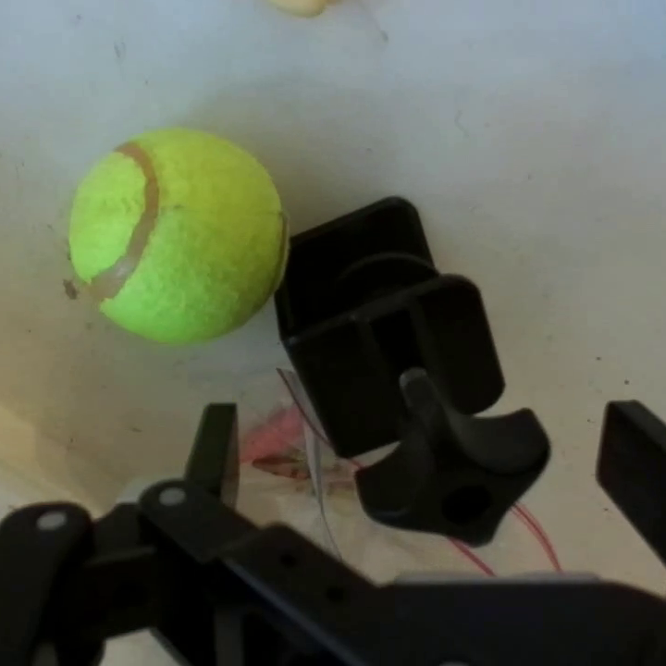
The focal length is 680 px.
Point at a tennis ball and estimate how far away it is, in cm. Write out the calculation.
Location: (178, 228)
Endpoints: (114, 151), (245, 321)
Size in the image = √((245 - 114)² + (321 - 151)²) = 215 px
Real size ≈ 5.7 cm
Depth = focal length · real size / size in the image = 680 · 5.7 / 215 = 18.0 cm
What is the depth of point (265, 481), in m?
0.277
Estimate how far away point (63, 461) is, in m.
0.266
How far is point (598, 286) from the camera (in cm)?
25.8
